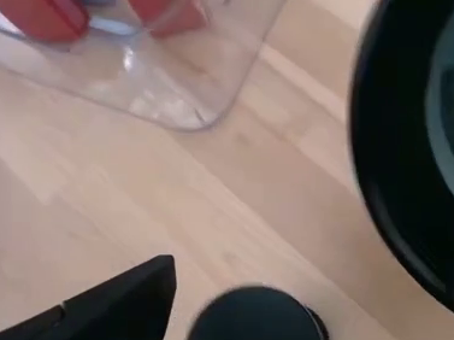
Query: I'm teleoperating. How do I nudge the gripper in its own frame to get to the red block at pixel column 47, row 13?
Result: 17.7 cm to the left / 8.8 cm up / 20.8 cm forward
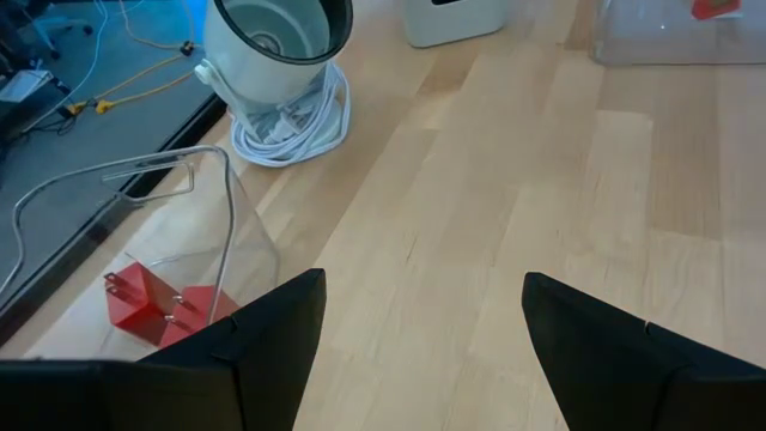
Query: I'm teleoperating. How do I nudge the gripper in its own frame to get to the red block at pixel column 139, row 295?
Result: 18.2 cm to the left / 8.5 cm down / 13.6 cm forward
